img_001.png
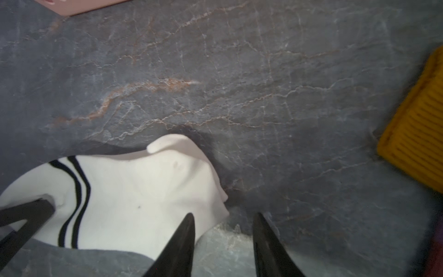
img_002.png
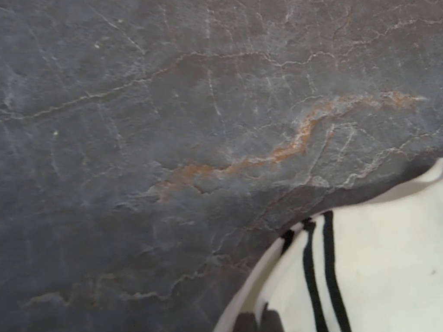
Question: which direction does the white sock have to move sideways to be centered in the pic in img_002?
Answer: left

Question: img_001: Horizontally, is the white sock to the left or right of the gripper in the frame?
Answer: left

